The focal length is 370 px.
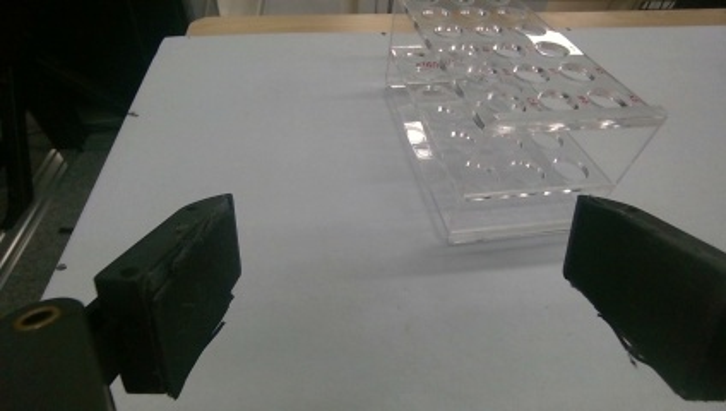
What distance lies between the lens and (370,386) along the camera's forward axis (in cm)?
13.9

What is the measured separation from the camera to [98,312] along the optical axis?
0.204 feet

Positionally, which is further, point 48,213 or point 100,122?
point 100,122

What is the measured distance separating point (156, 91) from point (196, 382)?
0.221 m

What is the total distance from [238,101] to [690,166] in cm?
30.9

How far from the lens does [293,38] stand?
343 mm

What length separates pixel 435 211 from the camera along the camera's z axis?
203 millimetres

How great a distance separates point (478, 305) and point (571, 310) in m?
0.042

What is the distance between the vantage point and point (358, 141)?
24.3 cm

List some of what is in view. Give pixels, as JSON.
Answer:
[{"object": "clear acrylic tube rack", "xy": [514, 110]}]

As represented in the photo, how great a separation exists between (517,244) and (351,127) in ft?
0.423

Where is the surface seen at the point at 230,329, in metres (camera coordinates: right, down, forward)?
(-0.054, 0.051, 0.152)

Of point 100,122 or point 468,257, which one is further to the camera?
point 100,122

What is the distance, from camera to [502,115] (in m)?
0.139

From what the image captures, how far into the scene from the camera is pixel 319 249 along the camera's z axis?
18.2cm

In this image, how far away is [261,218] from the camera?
0.194 meters

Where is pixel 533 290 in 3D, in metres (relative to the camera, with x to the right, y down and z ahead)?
(0.079, 0.039, 0.172)
